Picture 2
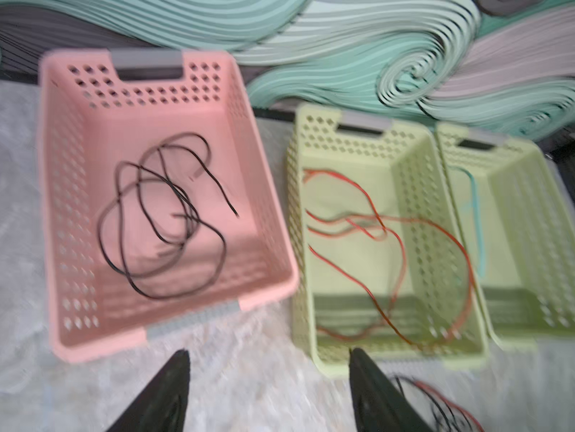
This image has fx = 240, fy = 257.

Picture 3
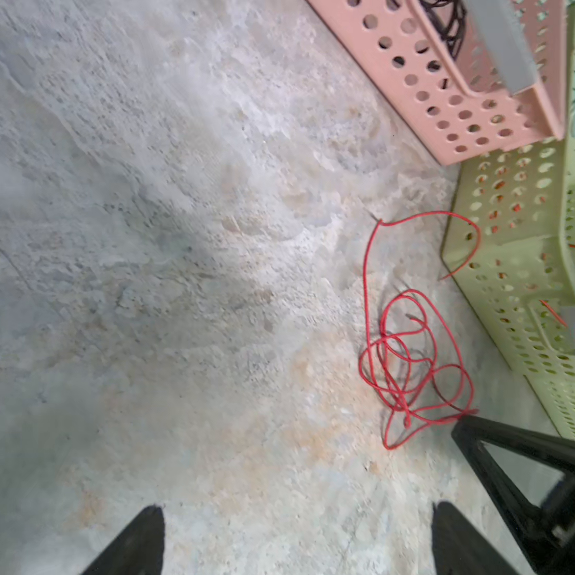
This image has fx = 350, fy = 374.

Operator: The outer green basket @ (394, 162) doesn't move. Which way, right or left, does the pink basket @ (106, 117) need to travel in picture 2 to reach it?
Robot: right
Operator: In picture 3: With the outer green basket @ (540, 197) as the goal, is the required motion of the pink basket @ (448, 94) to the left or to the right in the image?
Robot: right
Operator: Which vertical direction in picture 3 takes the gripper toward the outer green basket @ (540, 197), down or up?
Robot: up
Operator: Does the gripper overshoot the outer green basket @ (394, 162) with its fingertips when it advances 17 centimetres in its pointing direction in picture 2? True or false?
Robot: false
